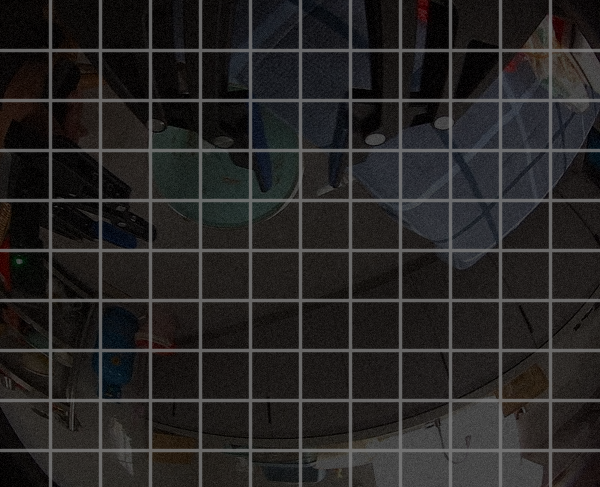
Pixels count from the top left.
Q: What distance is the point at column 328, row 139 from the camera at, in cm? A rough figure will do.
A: It's roughly 18 cm from the lens.
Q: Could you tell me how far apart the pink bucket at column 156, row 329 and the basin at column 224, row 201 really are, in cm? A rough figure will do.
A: 112 cm
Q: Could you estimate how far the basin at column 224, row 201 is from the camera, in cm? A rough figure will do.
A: About 38 cm from the camera.
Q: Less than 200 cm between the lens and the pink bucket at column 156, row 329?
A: Yes.
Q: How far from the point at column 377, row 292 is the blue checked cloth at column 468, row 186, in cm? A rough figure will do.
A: I get 94 cm.
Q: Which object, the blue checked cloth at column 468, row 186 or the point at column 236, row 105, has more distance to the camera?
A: The blue checked cloth at column 468, row 186 is further.
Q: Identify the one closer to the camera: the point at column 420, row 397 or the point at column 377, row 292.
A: That would be the point at column 420, row 397.
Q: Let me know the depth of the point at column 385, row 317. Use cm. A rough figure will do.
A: Depth: 97 cm.
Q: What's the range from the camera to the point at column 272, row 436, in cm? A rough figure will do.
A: Around 80 cm.
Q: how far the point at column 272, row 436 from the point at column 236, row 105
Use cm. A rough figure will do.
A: Close to 122 cm.
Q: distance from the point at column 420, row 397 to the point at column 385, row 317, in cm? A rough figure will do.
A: Just about 41 cm.
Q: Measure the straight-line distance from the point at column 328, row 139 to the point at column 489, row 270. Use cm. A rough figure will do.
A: roughly 111 cm
